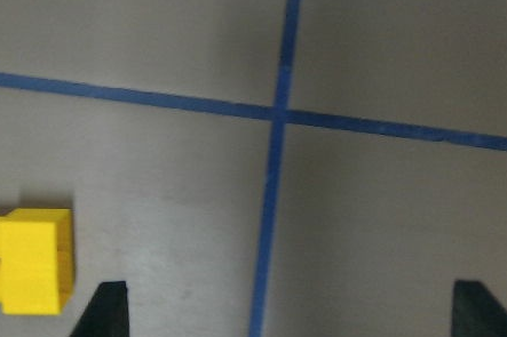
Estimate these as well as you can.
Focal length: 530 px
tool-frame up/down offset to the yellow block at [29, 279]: 7.5 cm down
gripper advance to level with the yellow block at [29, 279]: 16.4 cm
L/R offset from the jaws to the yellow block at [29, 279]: 15.4 cm left
